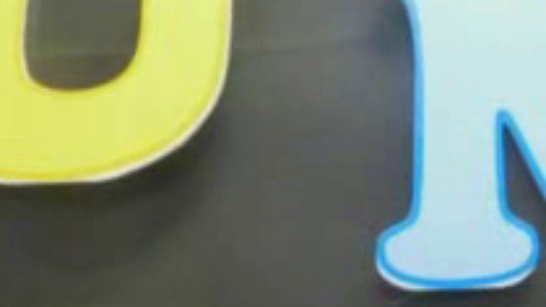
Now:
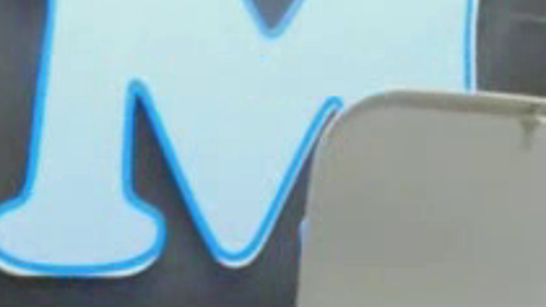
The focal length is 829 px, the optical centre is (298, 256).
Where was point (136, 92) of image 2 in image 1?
[503, 121]
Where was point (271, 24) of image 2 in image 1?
out of view
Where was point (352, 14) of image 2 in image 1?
out of view
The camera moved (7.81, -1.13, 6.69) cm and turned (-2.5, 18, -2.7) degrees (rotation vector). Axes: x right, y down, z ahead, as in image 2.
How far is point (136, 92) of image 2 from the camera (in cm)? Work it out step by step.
Match in image 1: (503, 121)
Lens distortion: too large to triangulate
Depth: about 55.7 cm
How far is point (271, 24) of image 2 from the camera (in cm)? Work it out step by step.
Match in image 1: out of view, so can't triangulate
Depth: about 58.0 cm
